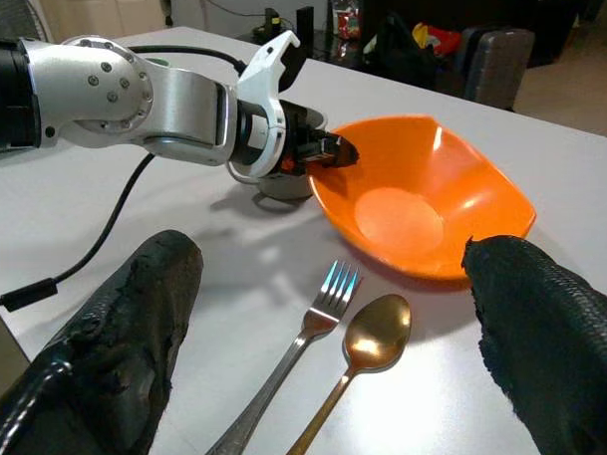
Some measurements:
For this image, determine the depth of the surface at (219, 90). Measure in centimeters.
27.8 cm.
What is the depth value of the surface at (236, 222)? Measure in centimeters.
40.4 cm.
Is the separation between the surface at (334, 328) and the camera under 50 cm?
Yes.
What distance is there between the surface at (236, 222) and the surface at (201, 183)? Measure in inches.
3.3 in.
